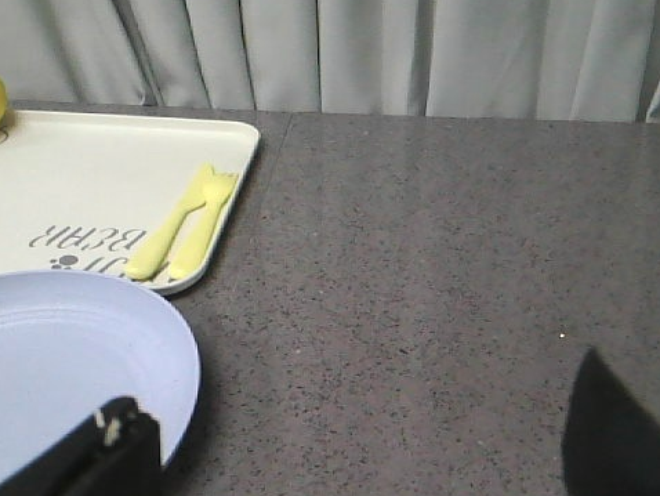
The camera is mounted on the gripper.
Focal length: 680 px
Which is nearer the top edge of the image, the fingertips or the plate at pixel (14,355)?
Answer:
The plate at pixel (14,355)
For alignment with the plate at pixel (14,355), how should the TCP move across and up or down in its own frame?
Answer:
Left by 0.210 m, down by 0.138 m
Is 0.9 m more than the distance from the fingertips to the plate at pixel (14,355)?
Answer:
Yes
